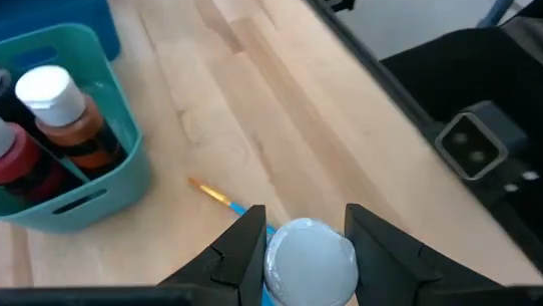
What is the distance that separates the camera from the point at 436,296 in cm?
5.4

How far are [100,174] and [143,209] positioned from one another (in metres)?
0.041

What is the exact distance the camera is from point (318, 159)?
0.270 metres

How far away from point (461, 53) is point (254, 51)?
0.421 m

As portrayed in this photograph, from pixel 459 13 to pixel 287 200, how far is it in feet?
5.894

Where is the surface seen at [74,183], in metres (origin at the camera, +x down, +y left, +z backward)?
(0.021, 0.139, -0.230)

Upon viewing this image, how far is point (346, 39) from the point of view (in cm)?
34.7

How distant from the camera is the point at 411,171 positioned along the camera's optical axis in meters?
0.264

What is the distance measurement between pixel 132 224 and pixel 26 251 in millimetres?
73

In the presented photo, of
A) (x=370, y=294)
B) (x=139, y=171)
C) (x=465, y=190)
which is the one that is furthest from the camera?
(x=465, y=190)

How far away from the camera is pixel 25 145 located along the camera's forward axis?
185mm

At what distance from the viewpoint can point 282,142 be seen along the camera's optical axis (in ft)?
0.910

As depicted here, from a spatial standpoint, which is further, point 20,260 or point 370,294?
point 20,260

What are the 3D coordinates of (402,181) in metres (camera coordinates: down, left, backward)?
(0.023, -0.106, -0.260)

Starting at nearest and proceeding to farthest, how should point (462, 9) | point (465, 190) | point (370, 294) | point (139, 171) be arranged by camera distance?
point (370, 294), point (139, 171), point (465, 190), point (462, 9)

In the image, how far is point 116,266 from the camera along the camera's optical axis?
0.733 ft

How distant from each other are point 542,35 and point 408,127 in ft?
1.464

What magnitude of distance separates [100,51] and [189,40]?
3.92 inches

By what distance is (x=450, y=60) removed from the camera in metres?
0.557

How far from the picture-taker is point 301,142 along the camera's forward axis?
27.8 cm

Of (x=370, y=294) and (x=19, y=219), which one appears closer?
(x=370, y=294)

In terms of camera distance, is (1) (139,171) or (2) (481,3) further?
(2) (481,3)

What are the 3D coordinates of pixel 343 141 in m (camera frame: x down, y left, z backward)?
(-0.009, -0.062, -0.279)
